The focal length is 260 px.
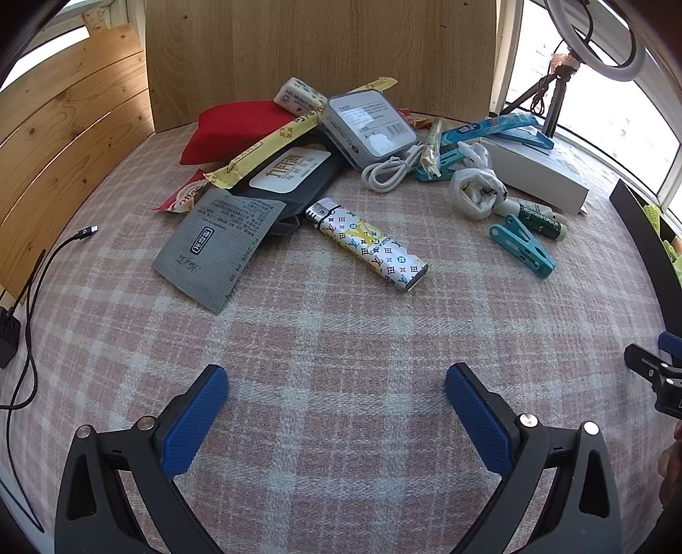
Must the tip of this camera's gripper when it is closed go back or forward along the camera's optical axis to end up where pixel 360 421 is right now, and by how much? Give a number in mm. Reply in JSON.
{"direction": "back", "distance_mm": 30}

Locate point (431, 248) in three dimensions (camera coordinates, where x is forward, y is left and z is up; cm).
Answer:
(15.2, -5.8, 2.5)

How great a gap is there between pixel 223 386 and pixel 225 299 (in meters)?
0.048

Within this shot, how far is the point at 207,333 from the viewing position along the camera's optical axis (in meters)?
0.122

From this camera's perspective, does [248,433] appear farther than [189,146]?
No

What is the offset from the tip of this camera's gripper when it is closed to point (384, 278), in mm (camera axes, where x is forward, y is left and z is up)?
(4, -25, 41)

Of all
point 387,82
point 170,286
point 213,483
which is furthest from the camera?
point 387,82

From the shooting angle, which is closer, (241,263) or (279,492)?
(279,492)

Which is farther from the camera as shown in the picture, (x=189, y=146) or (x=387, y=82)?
(x=387, y=82)

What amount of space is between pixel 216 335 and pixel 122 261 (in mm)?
118

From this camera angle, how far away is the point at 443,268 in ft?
0.472

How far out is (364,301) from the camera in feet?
0.435

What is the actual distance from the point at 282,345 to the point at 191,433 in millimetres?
60

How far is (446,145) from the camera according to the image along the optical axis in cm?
20.8

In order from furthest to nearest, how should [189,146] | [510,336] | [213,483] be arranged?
[189,146], [510,336], [213,483]

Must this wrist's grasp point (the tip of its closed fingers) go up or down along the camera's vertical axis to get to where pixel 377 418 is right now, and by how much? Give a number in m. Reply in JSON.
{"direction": "down", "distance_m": 0.020}

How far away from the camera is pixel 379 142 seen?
179 millimetres

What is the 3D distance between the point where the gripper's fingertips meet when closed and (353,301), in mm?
30

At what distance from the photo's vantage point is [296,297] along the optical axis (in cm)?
13.4

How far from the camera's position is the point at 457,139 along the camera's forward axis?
7.97 inches

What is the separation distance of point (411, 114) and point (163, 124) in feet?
1.316

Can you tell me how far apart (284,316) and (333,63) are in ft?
1.117

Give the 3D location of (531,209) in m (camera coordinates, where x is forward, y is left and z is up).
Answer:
(0.171, -0.166, 0.068)

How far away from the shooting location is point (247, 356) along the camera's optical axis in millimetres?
116

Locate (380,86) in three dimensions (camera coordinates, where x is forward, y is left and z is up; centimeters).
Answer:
(22.3, -4.8, 22.4)

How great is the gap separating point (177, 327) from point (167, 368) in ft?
0.079

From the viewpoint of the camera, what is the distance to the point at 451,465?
0.086 meters
